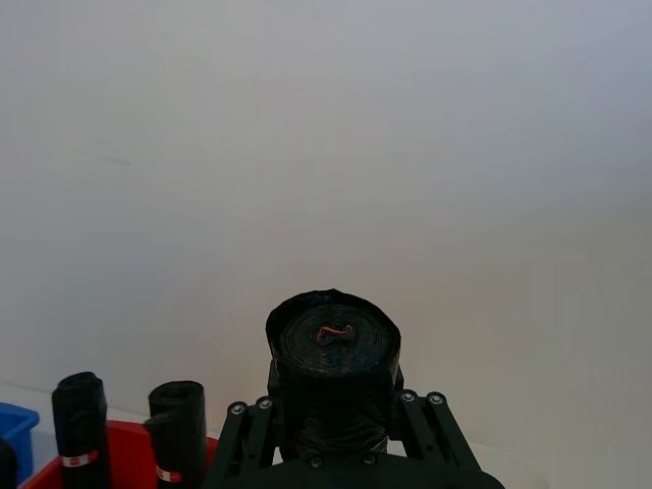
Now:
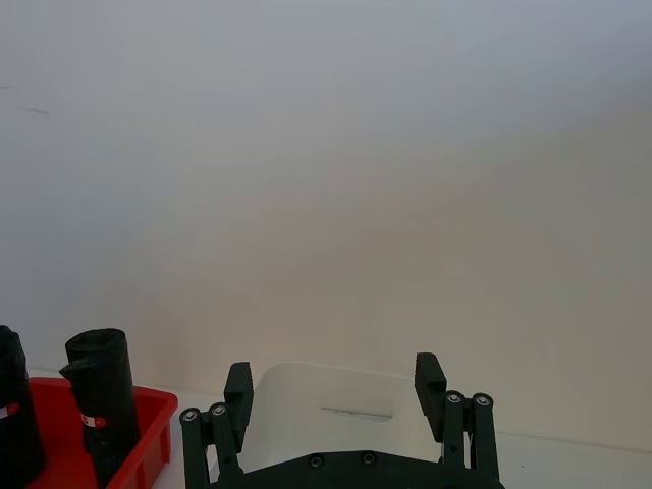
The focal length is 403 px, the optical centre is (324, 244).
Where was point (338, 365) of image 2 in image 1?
hidden
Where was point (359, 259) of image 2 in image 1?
[434, 314]
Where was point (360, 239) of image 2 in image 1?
[436, 294]
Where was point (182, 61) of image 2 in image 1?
[264, 117]
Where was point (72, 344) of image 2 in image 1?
[155, 397]
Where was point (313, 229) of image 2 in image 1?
[387, 282]
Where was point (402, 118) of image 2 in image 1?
[485, 173]
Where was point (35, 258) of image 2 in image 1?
[112, 299]
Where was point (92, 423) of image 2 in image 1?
[167, 477]
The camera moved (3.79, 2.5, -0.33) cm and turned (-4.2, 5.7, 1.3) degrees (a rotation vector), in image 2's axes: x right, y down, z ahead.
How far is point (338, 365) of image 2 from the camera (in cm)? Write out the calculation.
In image 1: hidden, so can't triangulate
Estimated depth ≈ 49.8 cm
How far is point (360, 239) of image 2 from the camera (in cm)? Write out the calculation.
In image 1: (436, 294)
Lens distortion: small
With the camera's turn undone = (436, 294) rotated by (4.2, -5.7, -1.3) degrees = (394, 261)
Shift in x = 394 - 360 = 34 px
Pixels from centre = 394 - 324 = 70 px
Depth = (focal length * move right - pixels from centre * move ahead) / shift = (403 * 3.79 - 70 * (-0.33)) / 34 = (1527.37 - (-23.1)) / 34 = 1550.47 / 34 = 45.6 cm
